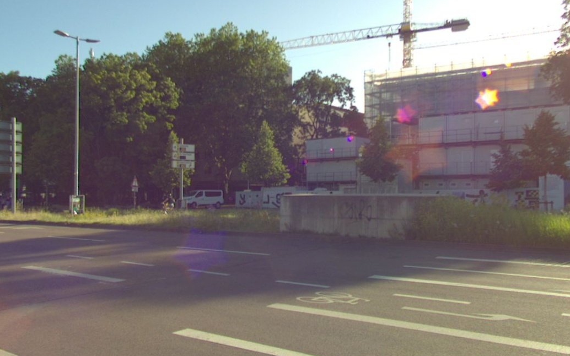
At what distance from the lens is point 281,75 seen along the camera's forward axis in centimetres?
7974

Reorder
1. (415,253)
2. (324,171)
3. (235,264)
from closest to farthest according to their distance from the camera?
(235,264)
(415,253)
(324,171)

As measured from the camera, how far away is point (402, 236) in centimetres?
1371

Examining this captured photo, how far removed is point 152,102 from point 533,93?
180 feet

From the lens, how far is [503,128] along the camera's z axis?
48.1 meters

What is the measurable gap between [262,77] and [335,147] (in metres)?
17.7

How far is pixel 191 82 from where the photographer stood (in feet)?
250

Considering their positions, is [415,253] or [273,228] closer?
[415,253]

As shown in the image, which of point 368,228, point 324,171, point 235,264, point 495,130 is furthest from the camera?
point 324,171

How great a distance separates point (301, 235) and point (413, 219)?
3.06m

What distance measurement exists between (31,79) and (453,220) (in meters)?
74.1

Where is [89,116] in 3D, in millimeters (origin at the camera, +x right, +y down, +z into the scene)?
(-21554, -6627, 59135)

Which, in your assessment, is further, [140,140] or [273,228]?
[140,140]

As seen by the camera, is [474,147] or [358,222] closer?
[358,222]

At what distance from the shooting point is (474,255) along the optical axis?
35.9 feet

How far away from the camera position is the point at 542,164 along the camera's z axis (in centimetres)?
2638

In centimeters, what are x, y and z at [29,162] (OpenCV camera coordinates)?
(-2570, -146, 5359)

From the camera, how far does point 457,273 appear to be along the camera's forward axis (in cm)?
906

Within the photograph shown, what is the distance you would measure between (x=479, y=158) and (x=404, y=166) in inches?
756

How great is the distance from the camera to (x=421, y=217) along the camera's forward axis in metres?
14.1

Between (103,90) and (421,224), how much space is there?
48126mm

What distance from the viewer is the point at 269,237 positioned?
610 inches

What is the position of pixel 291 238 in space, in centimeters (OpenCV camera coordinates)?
(16, 159, 1487)
